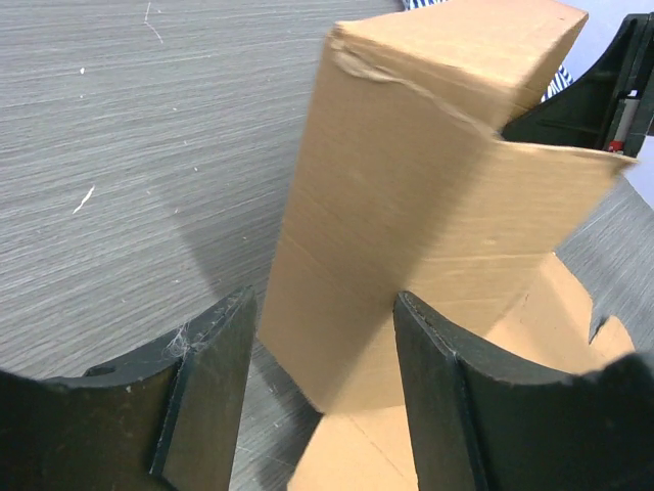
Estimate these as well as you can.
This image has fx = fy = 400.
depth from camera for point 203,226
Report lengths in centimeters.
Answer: 30.2 centimeters.
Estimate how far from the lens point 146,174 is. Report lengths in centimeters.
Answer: 30.3 centimeters.
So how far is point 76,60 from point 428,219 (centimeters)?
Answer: 34.0 centimeters.
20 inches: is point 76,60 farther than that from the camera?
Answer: Nope.
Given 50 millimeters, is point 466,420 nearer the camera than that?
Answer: Nope.
